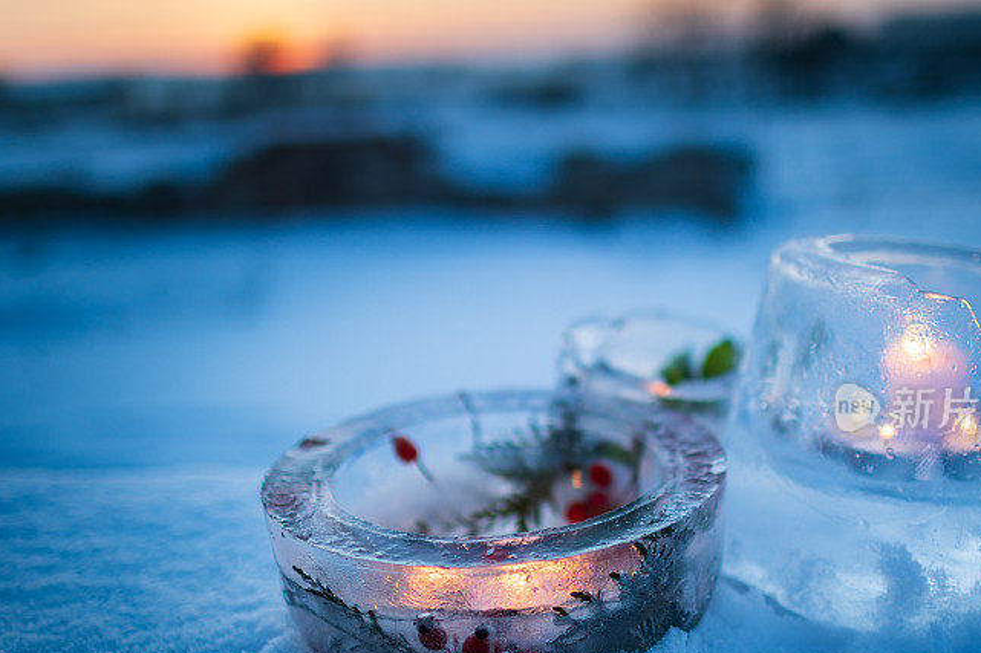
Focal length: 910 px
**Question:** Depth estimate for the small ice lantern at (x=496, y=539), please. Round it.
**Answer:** 14 in

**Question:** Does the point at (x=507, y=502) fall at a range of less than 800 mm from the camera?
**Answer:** Yep

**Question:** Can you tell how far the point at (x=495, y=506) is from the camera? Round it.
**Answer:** 19 in

